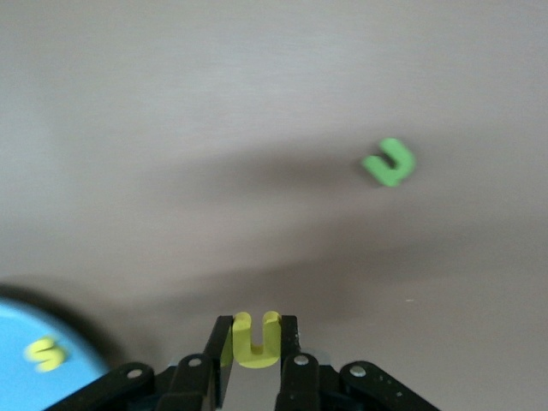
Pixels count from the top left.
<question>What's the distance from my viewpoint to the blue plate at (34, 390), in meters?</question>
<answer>0.249 m</answer>
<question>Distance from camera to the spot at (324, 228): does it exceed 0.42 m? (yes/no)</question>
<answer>no</answer>
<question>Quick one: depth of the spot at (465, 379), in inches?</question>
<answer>9.7 in</answer>
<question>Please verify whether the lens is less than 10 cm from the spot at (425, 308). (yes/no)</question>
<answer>no</answer>
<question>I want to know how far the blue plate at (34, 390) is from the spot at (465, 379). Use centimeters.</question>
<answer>32.4 cm</answer>
